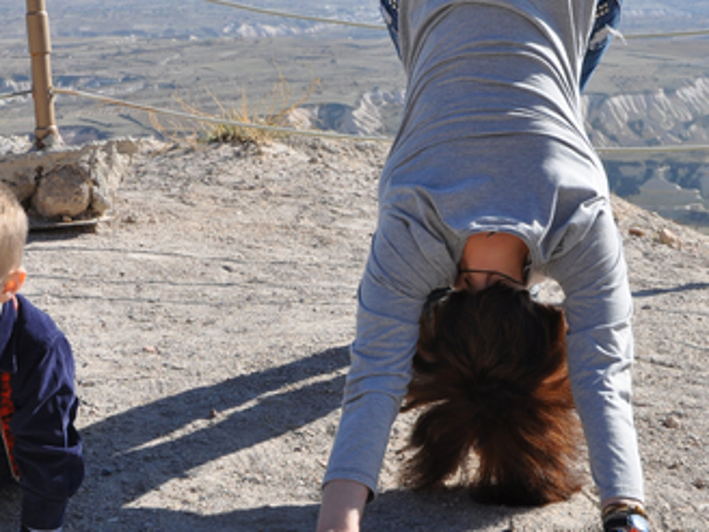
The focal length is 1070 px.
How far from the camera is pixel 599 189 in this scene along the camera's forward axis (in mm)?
2426

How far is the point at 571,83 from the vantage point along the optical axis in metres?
2.70

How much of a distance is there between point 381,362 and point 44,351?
27.5 inches

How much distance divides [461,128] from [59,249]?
2.97m

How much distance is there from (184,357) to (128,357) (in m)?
0.19

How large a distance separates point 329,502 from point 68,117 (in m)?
43.0

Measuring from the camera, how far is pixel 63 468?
2.18 m

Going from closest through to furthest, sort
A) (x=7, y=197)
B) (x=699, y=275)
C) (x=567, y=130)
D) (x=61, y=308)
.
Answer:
1. (x=7, y=197)
2. (x=567, y=130)
3. (x=61, y=308)
4. (x=699, y=275)

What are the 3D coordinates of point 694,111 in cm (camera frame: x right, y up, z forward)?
(2322, 1052, 7478)

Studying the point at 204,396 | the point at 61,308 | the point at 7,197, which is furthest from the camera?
the point at 61,308

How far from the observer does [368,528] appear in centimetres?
252

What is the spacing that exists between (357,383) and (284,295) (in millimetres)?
2237

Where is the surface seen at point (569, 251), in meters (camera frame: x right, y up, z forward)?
(0.46, 0.03, 2.31)

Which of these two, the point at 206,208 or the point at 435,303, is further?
the point at 206,208

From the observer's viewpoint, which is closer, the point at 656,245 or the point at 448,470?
the point at 448,470

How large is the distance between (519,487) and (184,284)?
91.9 inches

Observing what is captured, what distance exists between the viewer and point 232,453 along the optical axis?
2958 mm

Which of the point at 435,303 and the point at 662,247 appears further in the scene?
the point at 662,247

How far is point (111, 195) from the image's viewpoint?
5.63 meters

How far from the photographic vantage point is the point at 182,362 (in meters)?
3.63

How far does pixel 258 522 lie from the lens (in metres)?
2.55

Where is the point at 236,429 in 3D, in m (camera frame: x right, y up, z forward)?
(-0.35, -0.48, 3.12)

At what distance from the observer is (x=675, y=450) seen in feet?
10.0
